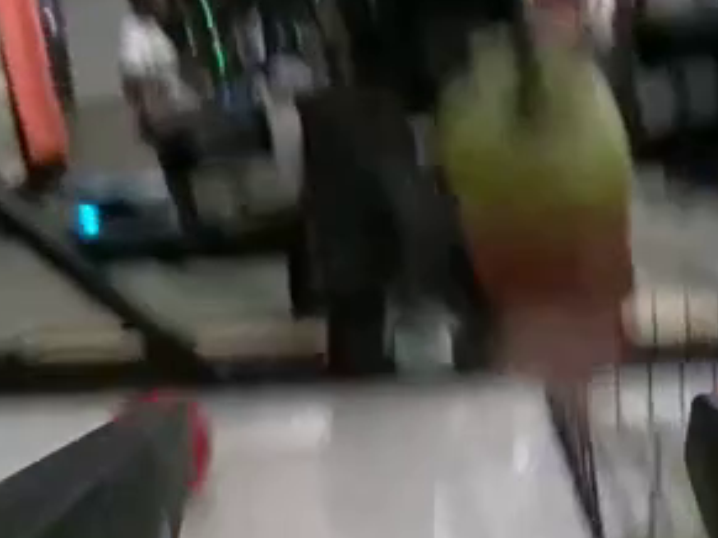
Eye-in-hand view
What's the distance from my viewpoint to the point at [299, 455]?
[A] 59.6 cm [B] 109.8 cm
A

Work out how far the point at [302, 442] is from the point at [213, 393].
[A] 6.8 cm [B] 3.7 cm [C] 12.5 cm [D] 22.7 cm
C

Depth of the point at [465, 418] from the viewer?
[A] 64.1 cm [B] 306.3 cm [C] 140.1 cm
A

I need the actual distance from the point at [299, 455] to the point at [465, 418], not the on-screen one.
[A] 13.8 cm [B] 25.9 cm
A

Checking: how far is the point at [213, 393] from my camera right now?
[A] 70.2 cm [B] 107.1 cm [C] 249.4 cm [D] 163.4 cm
A

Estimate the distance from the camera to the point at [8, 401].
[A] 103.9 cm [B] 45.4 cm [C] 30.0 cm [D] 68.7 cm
D

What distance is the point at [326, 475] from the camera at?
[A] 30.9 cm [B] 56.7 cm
B

